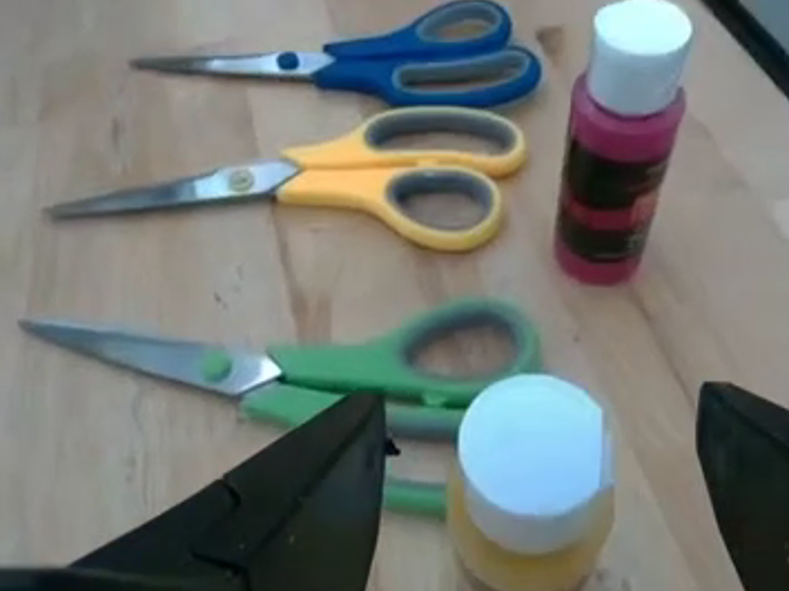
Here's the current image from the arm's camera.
Prompt: For someone looking through this camera's viewfinder, is the yellow paint bottle at 527,509 on their right or left?
Response: Right

Prompt: From the camera's view, which of the two is not the rightmost: the yellow paint bottle at 527,509 or the yellow scissors at 328,186?
Response: The yellow scissors

Prompt: Dragging the mouse pointer from the magenta bottle at 616,139 to the green scissors at 308,373 in this image, which way would it move, right or left?
Response: Left

Prompt: Sorting items by how far they are from the camera, closest first, does the yellow paint bottle at 527,509 come after the magenta bottle at 616,139?
Response: No

Prompt: In the OpenGL convention, where the camera looks down the negative z axis, which object has the more negative z value, the yellow paint bottle at 527,509 or the green scissors at 308,373?
Response: The green scissors

Prompt: Trimming the picture strip by strip from its top, does the magenta bottle at 616,139 survive longer than the green scissors at 308,373?
Response: No

